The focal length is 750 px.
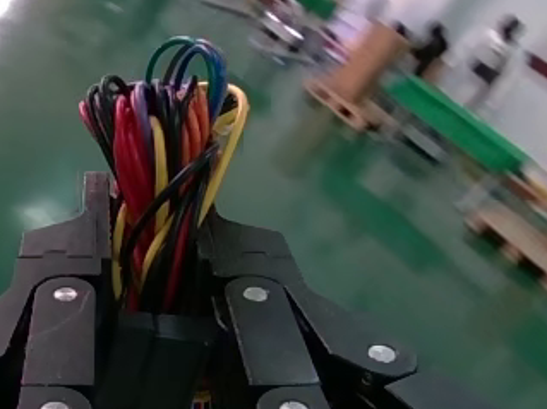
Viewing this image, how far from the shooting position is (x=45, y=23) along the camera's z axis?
4.330 metres

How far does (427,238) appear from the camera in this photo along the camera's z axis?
217.19 inches

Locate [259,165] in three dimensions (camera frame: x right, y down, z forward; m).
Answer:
(-0.104, -0.241, 4.663)

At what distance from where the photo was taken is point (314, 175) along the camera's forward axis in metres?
5.146

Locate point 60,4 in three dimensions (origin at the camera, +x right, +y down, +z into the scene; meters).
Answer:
(-1.403, -1.338, 4.782)

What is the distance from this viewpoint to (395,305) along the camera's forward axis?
4.198m

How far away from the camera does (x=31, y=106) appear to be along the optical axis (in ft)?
10.949

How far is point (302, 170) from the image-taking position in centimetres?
510.0

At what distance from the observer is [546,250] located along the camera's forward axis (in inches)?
248.95

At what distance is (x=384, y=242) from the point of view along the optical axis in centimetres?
493.1

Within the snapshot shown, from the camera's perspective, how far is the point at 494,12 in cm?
760.5

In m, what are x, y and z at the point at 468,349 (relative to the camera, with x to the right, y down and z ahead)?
(0.999, 0.777, 4.334)
